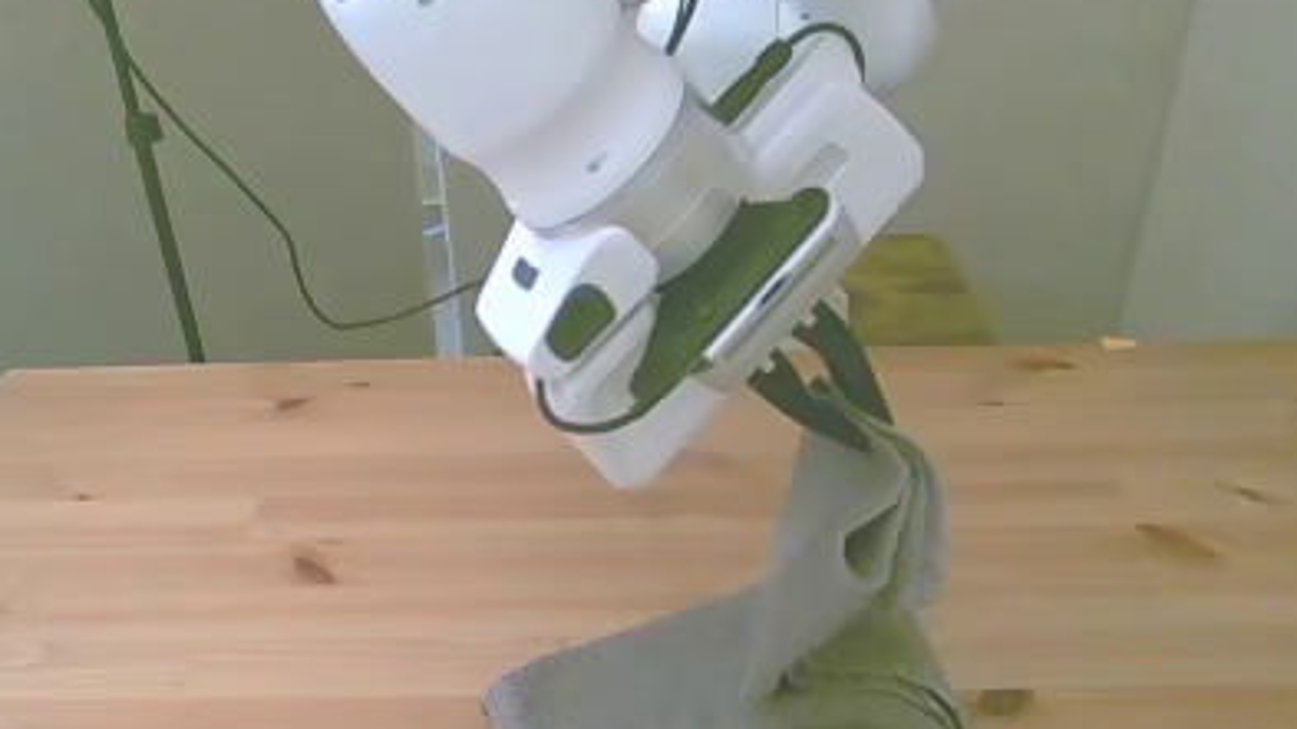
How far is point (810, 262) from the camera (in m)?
0.566
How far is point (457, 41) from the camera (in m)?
0.441
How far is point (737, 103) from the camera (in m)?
0.533
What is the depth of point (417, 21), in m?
0.437
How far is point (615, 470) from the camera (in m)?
0.570
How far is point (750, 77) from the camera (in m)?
0.532
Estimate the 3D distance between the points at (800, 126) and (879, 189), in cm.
5.3
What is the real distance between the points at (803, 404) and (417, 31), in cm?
26.2
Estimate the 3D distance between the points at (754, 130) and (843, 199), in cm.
5.3
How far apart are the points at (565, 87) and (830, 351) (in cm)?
20.4
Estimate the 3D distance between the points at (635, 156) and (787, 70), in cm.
9.9
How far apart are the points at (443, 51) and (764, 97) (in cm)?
15.6
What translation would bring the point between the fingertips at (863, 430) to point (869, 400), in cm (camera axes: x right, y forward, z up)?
-0.2, -2.2, 1.4
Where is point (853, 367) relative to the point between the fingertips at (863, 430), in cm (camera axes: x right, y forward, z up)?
-1.2, -3.5, 2.9
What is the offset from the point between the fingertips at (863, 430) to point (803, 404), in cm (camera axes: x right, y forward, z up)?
-3.6, -3.8, 1.2
